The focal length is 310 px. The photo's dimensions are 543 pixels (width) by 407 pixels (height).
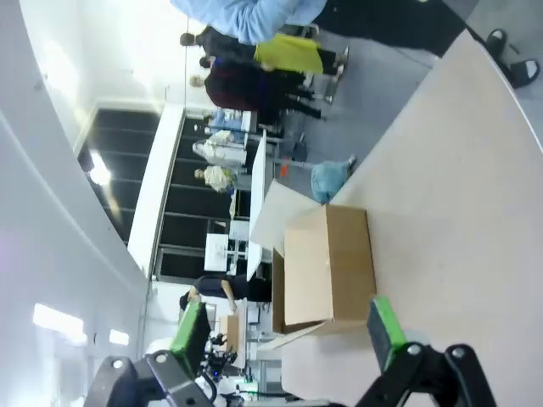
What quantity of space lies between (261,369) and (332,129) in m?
2.471

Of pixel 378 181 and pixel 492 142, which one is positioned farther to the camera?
pixel 378 181

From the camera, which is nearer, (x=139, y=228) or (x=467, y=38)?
(x=467, y=38)

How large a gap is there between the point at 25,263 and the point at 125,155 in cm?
488.1

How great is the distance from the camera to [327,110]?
3414 millimetres

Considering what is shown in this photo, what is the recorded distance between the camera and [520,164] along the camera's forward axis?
0.276 metres

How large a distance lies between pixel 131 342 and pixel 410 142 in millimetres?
5204

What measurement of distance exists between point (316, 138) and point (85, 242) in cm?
293.7

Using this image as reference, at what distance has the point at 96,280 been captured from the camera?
3.159 meters

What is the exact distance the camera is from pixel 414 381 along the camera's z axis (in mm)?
83

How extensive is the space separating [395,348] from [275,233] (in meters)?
0.736

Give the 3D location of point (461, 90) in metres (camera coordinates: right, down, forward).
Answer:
(0.288, -0.185, 0.380)

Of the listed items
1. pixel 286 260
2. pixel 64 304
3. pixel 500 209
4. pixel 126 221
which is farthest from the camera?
pixel 126 221

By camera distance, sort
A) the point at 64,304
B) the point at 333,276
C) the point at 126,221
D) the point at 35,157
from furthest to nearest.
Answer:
the point at 126,221 → the point at 64,304 → the point at 35,157 → the point at 333,276

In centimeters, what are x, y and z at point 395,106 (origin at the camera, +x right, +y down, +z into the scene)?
(87.6, -74.8, 196.9)

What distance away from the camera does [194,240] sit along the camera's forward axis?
6278 millimetres

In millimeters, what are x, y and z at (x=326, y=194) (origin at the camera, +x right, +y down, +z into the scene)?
(453, -144, 2550)

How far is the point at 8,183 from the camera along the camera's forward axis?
1518 mm

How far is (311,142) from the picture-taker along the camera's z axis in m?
3.862

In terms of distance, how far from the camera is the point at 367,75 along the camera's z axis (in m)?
2.410

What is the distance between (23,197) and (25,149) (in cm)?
35.4

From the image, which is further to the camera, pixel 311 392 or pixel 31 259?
pixel 31 259

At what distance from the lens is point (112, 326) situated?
3580 mm
